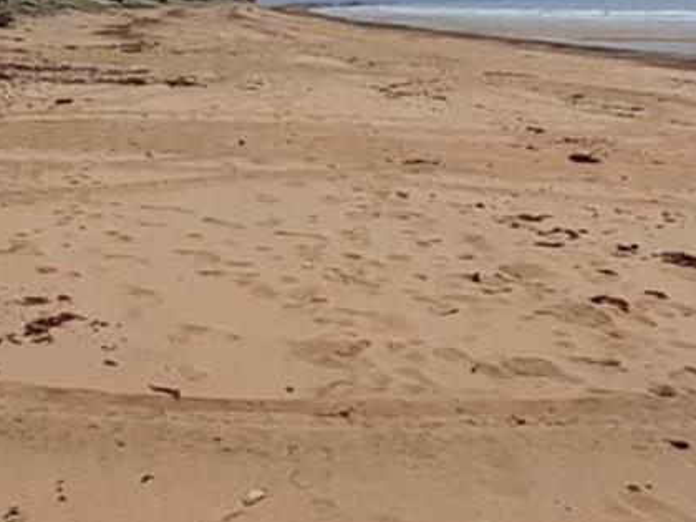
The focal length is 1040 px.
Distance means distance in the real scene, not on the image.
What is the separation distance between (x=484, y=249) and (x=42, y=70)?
9900 millimetres

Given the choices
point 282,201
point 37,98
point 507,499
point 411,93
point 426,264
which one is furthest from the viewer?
point 411,93

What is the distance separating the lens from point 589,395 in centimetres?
408

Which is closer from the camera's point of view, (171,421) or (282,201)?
(171,421)

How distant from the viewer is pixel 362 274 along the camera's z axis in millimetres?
5437

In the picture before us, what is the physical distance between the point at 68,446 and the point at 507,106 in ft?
34.0

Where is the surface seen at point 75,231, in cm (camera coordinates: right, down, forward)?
(-149, -15, 606)

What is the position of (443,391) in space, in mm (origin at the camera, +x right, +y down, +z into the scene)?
(384, 519, 4076)

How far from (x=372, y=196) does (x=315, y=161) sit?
1.32m

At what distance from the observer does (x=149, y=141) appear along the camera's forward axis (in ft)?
29.2

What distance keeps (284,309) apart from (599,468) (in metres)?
1.87

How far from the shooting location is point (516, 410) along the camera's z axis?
3.94 m

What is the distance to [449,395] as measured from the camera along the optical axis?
13.3 feet

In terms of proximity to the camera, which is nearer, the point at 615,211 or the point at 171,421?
the point at 171,421

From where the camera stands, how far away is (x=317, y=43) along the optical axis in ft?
86.1

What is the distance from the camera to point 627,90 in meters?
16.2

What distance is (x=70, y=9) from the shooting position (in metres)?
39.5

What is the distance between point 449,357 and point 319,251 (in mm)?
1586

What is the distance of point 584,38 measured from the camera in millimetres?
38726

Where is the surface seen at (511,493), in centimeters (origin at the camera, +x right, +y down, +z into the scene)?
(54, 77, 336)

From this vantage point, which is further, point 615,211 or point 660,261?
point 615,211

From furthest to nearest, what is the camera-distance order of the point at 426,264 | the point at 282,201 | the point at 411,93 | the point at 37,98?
the point at 411,93
the point at 37,98
the point at 282,201
the point at 426,264

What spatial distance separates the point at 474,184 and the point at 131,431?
4.68 metres
